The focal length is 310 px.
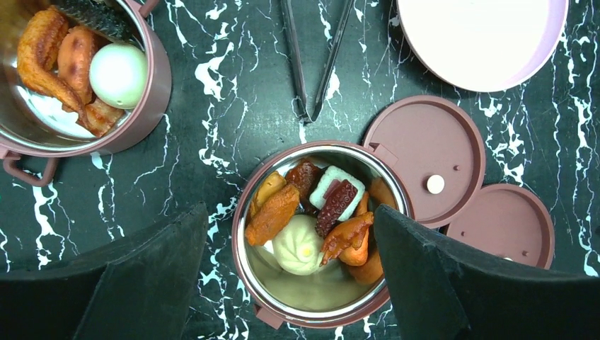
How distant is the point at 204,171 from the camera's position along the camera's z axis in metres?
0.305

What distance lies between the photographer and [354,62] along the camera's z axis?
0.323 metres

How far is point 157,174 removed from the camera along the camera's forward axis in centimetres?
29.8

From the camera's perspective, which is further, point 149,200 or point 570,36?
point 570,36

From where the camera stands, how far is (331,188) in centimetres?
27.4

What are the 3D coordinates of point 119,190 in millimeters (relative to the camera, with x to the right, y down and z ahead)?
(-168, 17, 293)

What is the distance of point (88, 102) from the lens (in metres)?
0.259

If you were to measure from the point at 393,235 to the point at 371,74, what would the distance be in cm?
24.9

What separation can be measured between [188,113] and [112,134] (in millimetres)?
85

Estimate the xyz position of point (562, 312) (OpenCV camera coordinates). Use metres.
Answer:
(0.044, 0.023, 0.049)

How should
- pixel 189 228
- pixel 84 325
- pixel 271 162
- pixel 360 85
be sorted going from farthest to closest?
pixel 360 85, pixel 271 162, pixel 189 228, pixel 84 325

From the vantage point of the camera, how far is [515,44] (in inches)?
13.40

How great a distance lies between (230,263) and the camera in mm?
315

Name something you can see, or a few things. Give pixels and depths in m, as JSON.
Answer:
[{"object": "pink plate", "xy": [488, 64], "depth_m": 0.336}, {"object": "white egg", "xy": [118, 74], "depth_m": 0.236}]

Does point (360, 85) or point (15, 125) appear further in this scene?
point (360, 85)

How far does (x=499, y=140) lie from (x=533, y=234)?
124 millimetres

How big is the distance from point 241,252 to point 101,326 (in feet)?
0.527

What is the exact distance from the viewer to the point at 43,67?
24.7cm
